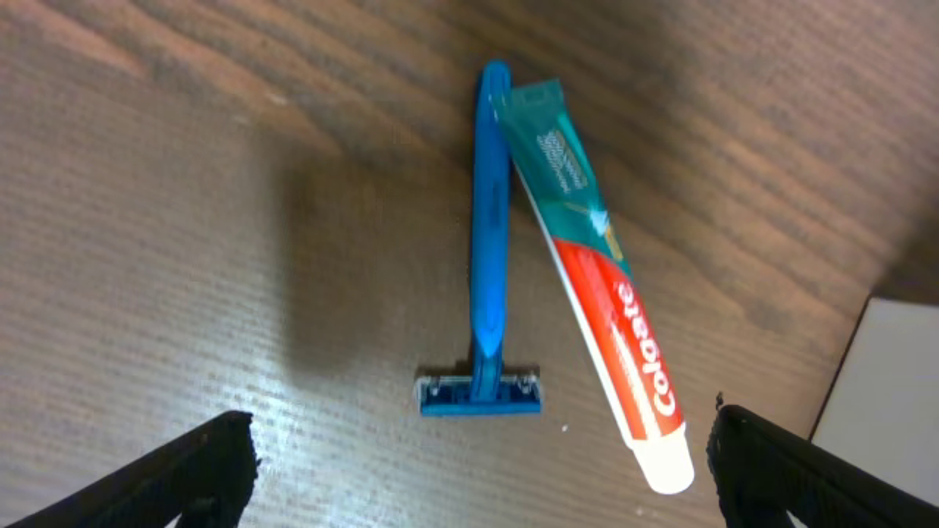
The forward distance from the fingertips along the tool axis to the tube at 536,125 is 3.4 inches.
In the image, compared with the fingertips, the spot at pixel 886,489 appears lower.
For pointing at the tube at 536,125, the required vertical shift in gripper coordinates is up.
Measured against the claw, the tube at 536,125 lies right.
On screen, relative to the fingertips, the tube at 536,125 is higher.
